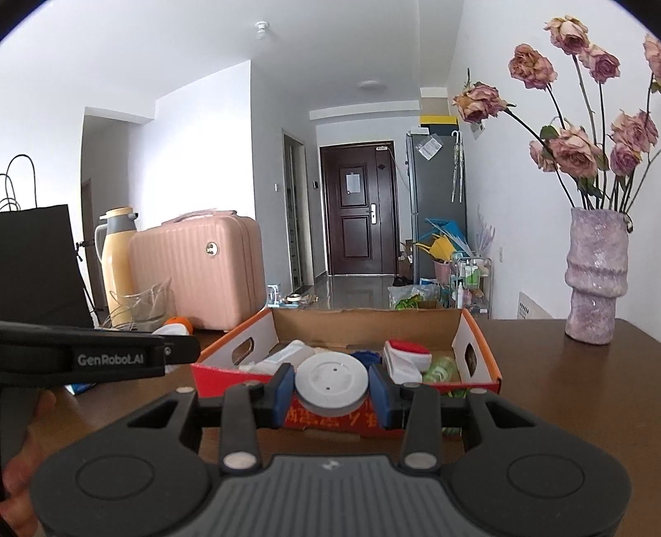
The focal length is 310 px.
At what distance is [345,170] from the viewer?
15.005 ft

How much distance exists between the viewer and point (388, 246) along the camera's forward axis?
4738mm

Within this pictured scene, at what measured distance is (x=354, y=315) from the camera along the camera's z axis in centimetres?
49.7

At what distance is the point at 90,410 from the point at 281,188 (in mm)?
3403

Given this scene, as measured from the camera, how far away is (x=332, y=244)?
16.242 feet

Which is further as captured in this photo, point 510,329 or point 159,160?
point 159,160

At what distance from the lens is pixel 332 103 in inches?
151.99

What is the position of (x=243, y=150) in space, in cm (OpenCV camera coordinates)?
(-85.0, -141.7, 262.1)

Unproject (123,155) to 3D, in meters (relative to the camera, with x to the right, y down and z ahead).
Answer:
(-2.682, -1.849, 2.958)

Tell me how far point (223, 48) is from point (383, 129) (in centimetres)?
286.9

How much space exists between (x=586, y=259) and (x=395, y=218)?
14.431 feet

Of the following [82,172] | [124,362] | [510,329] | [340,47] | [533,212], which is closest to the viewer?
[124,362]

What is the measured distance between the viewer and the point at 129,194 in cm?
306.3

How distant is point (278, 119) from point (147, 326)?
3.368m

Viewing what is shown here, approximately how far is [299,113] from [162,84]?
1980mm

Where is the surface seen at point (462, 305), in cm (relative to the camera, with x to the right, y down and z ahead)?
(87.9, 4.3, 194.7)

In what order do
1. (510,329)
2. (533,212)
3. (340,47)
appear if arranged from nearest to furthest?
1. (510,329)
2. (533,212)
3. (340,47)

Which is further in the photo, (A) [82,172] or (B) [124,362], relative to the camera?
(A) [82,172]

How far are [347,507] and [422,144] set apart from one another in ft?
10.379

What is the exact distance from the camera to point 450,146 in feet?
8.476

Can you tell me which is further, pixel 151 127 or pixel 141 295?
pixel 151 127

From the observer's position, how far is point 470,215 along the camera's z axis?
257.2cm

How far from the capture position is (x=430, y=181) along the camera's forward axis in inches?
108.57
